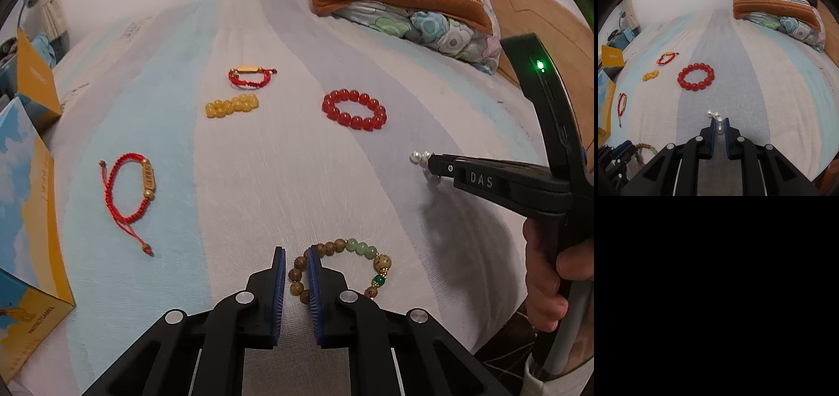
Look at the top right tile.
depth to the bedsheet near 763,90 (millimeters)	160
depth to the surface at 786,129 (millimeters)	122
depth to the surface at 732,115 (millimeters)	139
